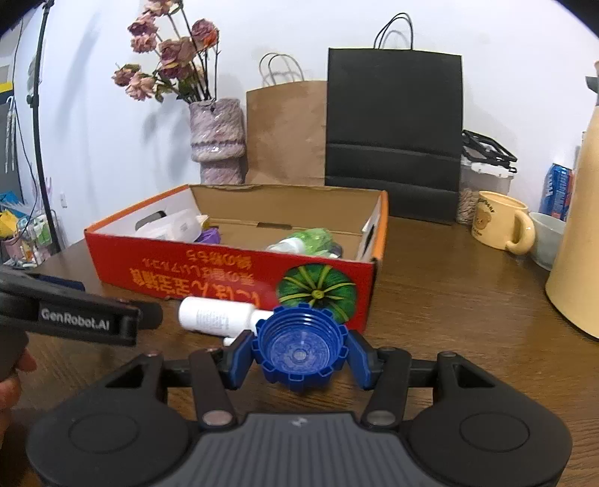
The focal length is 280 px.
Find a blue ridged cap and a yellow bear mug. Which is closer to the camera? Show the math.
Blue ridged cap: pixel (298, 347), depth ≈ 14.3 cm
Yellow bear mug: pixel (502, 224), depth ≈ 35.2 cm
Comparison: 14.3 < 35.2
Answer: blue ridged cap
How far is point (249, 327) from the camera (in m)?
0.201
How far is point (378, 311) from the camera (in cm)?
24.8
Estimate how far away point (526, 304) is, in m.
0.240
